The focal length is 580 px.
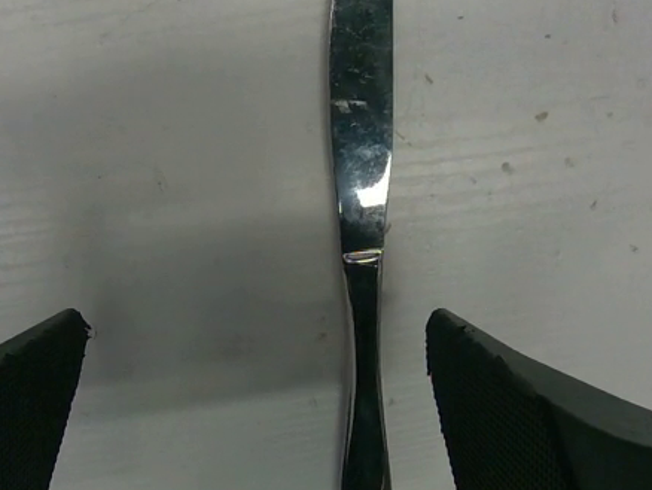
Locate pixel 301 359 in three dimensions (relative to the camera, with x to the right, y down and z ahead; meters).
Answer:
(-0.007, 0.033, 0.169)

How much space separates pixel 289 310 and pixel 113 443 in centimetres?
6.7

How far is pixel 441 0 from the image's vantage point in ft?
0.47

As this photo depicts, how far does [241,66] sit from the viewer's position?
0.459 ft

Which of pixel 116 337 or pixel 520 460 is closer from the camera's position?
pixel 520 460

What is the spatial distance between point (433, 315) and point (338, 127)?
5.3 centimetres

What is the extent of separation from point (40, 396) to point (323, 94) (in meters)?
0.10

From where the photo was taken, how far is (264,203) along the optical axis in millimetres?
152

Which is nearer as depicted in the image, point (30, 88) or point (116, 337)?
point (30, 88)

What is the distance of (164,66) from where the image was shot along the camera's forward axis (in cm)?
13.7

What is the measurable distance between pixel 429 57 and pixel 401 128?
1.9 cm

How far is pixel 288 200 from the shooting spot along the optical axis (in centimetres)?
15.3

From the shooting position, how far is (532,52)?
152 mm

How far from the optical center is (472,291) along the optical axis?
0.563 feet

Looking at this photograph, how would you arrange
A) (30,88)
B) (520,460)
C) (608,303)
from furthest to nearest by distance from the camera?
(608,303) > (30,88) > (520,460)

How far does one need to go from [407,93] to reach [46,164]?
0.09m

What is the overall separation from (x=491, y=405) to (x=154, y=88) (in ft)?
0.34

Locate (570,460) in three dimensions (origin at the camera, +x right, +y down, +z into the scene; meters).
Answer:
(0.033, 0.029, 0.080)

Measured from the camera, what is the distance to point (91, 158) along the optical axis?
140mm

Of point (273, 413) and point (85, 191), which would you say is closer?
point (85, 191)

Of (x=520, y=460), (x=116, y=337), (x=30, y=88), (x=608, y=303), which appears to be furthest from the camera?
(x=608, y=303)

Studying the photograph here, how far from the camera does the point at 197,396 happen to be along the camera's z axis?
0.17 metres

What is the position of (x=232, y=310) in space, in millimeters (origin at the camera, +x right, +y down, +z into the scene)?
(-26, 18, 160)
